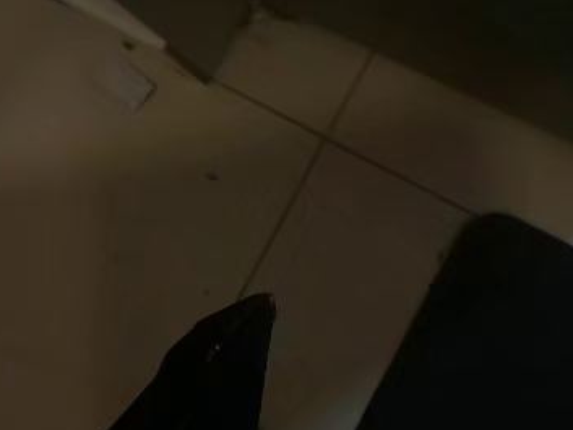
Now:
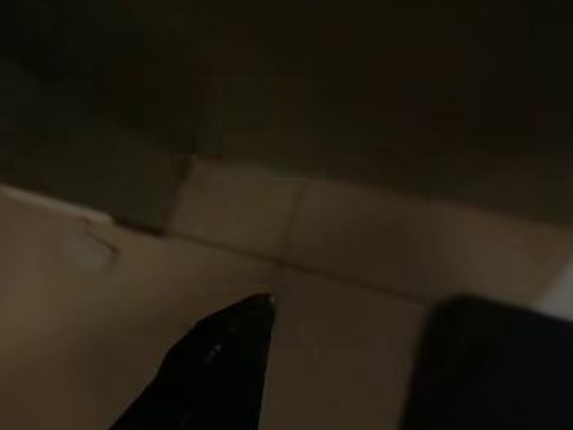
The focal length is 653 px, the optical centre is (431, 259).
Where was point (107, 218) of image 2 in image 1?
[162, 44]
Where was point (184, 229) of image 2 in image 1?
[231, 80]
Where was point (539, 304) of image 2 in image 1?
out of view
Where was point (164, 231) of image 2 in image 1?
[211, 77]
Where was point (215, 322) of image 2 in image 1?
on the gripper
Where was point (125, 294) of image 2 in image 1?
[156, 132]
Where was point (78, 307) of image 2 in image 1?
[104, 134]
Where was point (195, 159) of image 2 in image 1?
[259, 11]
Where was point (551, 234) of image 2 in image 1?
out of view
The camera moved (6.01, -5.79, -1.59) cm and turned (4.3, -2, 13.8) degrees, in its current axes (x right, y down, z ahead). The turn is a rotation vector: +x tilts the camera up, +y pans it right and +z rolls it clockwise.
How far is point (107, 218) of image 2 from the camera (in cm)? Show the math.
Match in image 1: (162, 44)
Lens distortion: small
With the camera's turn undone = (162, 44) rotated by (-4.3, 2, -13.8) degrees = (156, 164)
Parallax in y = 164 - 218 = -54 px
Pixels from centre = 164 - 259 = -95 px
Depth = (focal length * move down - pixels from centre * move ahead) / parallax = (653 * (-5.79) - (-95) * (-1.59)) / (-54) = (-3780.87 - 151.05) / (-54) = -3931.92 / (-54) = 72.8 cm
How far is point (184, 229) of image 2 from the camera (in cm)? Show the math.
Match in image 1: (231, 80)
Lens distortion: small
With the camera's turn undone = (231, 80) rotated by (-4.3, 2, -13.8) degrees = (228, 181)
Parallax in y = 181 - 229 = -48 px
Pixels from centre = 181 - 259 = -78 px
Depth = (focal length * move down - pixels from centre * move ahead) / parallax = (653 * (-5.79) - (-78) * (-1.59)) / (-48) = (-3780.87 - 124.02) / (-48) = -3904.89 / (-48) = 81.4 cm
